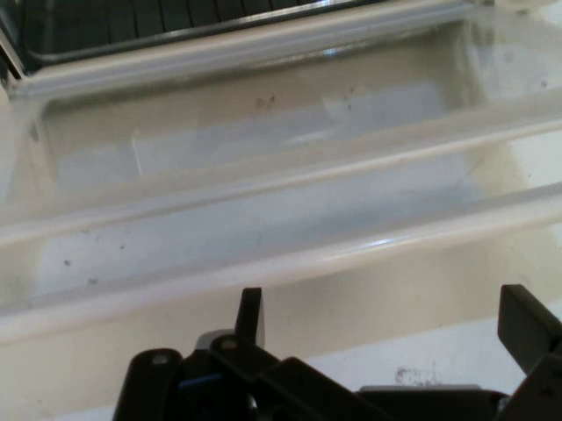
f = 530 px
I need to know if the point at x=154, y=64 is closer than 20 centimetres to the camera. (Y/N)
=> N
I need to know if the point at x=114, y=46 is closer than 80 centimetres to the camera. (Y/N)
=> Y
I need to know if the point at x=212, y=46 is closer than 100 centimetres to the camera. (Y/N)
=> Y
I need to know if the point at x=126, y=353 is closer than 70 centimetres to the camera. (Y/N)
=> Y
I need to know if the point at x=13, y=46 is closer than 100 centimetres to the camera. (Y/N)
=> Y
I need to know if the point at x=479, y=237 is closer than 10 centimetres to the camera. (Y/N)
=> N
